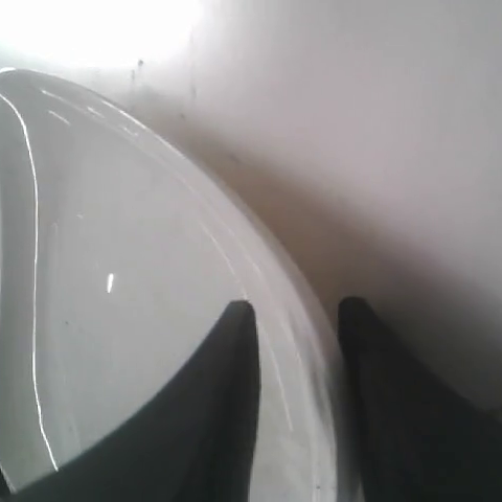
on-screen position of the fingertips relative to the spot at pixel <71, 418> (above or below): above
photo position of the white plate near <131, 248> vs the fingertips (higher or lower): higher
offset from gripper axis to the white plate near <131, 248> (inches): left by 2.0, then up by 0.2
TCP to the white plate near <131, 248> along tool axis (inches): 2.2
